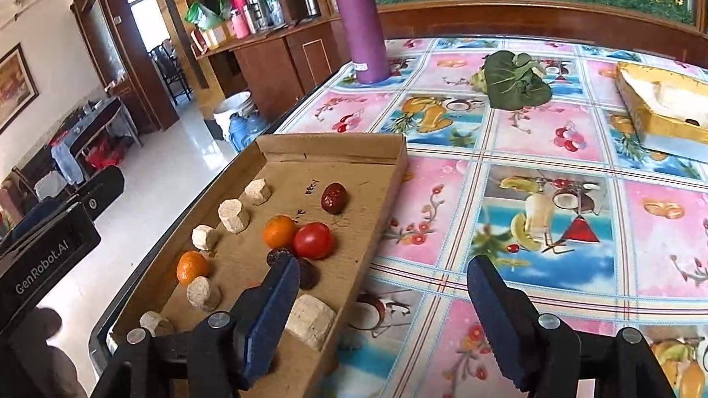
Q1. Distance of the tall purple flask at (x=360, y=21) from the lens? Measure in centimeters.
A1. About 44.9 centimeters.

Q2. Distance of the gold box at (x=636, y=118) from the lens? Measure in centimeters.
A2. About 27.2 centimeters.

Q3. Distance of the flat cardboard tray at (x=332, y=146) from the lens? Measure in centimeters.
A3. About 34.0 centimeters.

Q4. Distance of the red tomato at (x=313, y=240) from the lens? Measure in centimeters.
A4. About 23.6 centimeters.

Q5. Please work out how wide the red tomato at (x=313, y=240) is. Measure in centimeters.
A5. About 3.4 centimeters.

